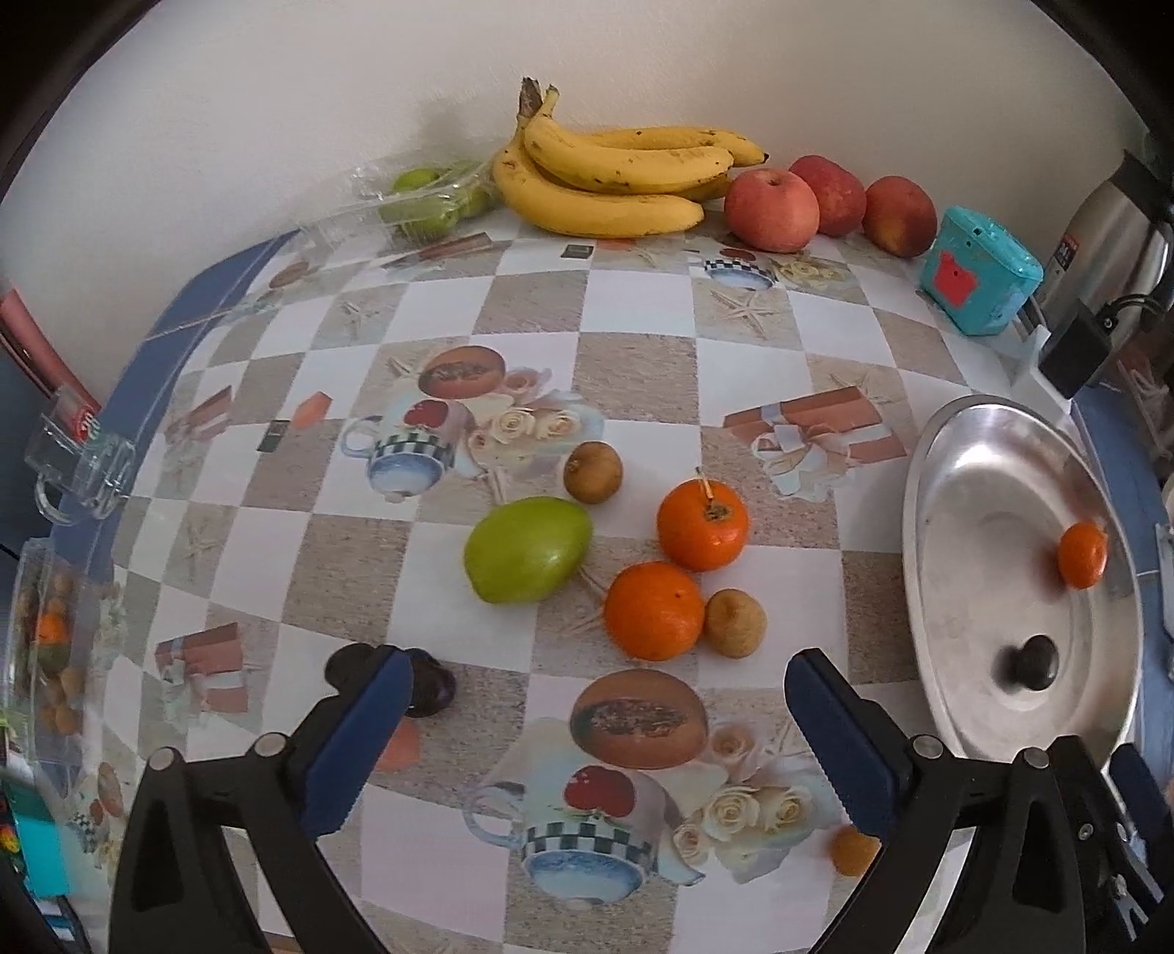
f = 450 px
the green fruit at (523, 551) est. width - 5 centimetres
